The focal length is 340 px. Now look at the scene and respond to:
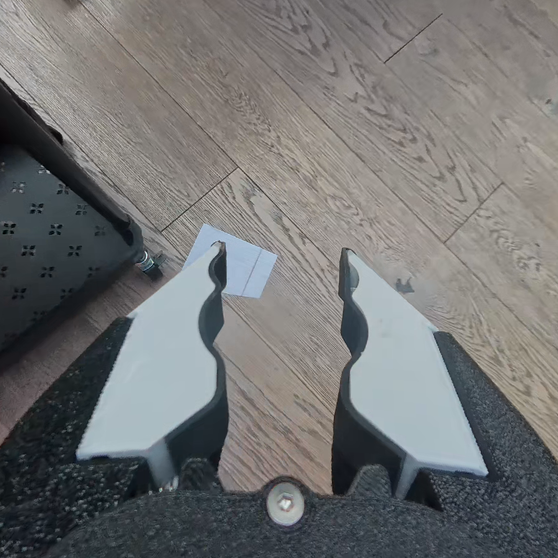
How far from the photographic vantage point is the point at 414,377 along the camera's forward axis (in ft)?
0.252

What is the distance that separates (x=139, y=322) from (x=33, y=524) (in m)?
0.049

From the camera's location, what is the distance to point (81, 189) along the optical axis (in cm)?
29.9

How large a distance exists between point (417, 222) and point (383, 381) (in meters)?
0.553

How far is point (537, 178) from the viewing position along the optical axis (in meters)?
0.610

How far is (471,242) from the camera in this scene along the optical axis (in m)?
0.577

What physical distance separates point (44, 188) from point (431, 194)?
59.6 cm

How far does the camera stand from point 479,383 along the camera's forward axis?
7.6 centimetres

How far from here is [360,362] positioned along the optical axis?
81 mm

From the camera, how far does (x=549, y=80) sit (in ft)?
2.121

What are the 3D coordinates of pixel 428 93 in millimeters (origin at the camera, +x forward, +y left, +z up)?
(616, -272, 335)

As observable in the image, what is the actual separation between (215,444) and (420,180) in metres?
0.610

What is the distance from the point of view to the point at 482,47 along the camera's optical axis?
643 millimetres

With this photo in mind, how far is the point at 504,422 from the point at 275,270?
473 mm

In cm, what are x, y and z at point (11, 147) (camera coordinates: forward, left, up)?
(46.2, 36.2, 17.8)

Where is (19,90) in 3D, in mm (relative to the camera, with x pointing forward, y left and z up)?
(541, 410, 297)

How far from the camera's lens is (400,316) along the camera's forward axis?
9.6cm

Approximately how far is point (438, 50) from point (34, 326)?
78.6cm
